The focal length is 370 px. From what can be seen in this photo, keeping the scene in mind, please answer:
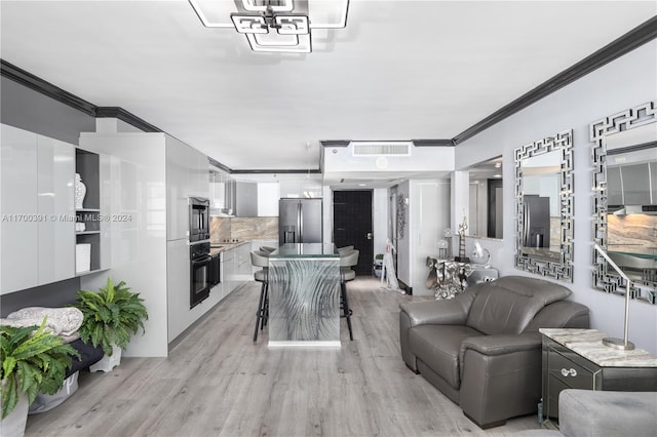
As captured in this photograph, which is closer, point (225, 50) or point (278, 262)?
point (225, 50)

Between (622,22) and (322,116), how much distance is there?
9.01 ft

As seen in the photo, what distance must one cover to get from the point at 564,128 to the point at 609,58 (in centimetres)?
63

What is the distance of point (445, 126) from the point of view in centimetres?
489

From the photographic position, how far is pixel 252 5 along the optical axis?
1.84 m

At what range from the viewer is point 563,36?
242 cm

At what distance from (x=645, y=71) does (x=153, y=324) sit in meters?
4.52

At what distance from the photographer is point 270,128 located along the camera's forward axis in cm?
480

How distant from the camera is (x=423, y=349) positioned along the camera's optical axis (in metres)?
3.01

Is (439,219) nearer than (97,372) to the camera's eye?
No

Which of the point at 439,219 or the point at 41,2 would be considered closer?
the point at 41,2

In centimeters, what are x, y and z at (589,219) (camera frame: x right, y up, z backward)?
(198, 0, -279)

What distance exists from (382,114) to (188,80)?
213 cm

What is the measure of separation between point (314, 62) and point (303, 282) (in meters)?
2.30

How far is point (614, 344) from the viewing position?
6.74 ft

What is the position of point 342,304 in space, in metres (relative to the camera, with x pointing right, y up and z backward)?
(0.19, -1.15, -4.92)

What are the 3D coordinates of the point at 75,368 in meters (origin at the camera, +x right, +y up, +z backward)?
(-1.91, -1.13, -2.77)

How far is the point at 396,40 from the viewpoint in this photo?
8.11 feet

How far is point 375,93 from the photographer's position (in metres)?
3.53

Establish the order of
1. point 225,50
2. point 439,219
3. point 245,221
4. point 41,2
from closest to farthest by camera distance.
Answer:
point 41,2, point 225,50, point 439,219, point 245,221

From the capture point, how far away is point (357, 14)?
85.4 inches

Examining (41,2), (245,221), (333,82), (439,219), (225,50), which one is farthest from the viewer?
(245,221)

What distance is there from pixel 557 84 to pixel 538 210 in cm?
112
